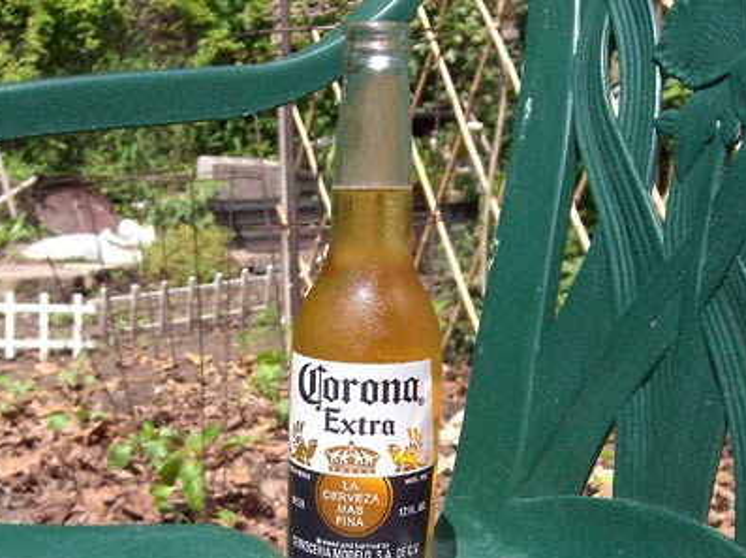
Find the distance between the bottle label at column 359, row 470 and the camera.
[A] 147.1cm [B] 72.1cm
[B]
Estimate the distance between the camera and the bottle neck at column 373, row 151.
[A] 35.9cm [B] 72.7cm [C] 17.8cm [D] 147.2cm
[B]
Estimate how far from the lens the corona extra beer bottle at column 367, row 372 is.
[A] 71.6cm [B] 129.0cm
[A]
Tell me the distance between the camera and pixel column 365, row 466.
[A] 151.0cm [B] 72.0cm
[B]
